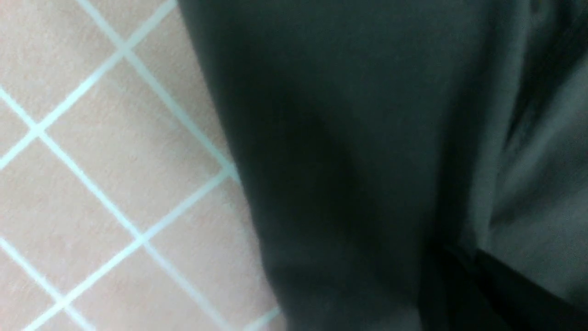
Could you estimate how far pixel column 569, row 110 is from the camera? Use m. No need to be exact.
0.13 meters
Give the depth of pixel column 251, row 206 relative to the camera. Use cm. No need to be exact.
14 centimeters
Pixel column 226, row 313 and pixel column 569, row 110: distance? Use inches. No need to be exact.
5 inches
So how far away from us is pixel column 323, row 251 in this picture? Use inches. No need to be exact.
6 inches
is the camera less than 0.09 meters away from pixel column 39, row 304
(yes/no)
no
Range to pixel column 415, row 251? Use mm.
143 millimeters
